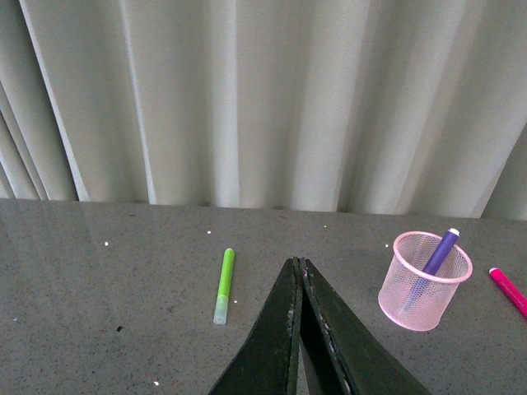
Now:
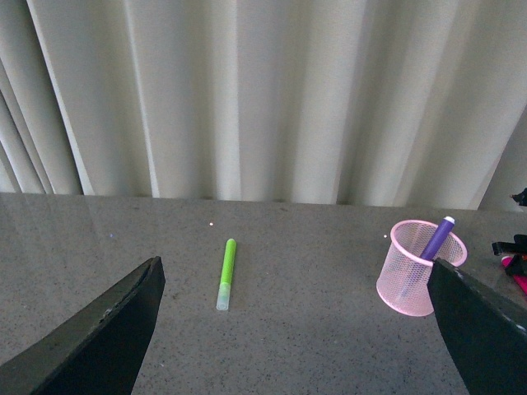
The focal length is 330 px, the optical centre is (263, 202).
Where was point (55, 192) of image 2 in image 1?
[50, 198]
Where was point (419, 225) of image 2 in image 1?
[422, 237]
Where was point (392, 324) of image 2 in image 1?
[394, 339]
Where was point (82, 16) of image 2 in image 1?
[77, 19]
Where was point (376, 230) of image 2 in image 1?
[378, 240]
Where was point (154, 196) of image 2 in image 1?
[151, 202]
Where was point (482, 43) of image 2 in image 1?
[486, 49]
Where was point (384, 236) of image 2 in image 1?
[386, 246]
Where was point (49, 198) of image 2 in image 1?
[44, 204]
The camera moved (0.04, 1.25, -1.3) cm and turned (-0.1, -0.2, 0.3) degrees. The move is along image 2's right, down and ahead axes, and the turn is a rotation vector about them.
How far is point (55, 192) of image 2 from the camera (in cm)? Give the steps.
In image 1: (50, 198)
Lens distortion: small
With the camera's turn undone = (50, 198) rotated by (0.1, 0.2, -0.3) degrees = (52, 199)
Shift in y = 199 - 192 = 7 px, too small to triangulate
Depth ~ 64.5 cm
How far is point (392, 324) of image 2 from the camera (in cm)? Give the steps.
In image 1: (394, 339)
Lens distortion: small
With the camera's turn undone = (394, 339) rotated by (0.1, 0.2, -0.3) degrees = (396, 338)
Shift in y = 338 - 324 = 14 px
Pixels from centre = 338 - 202 = 136 px
Depth = (focal length * move down - pixels from centre * move ahead) / shift = (330 * 1.25 - 136 * (-1.3)) / 14 = (412.5 - (-176.8)) / 14 = 589.3 / 14 = 42.1 cm
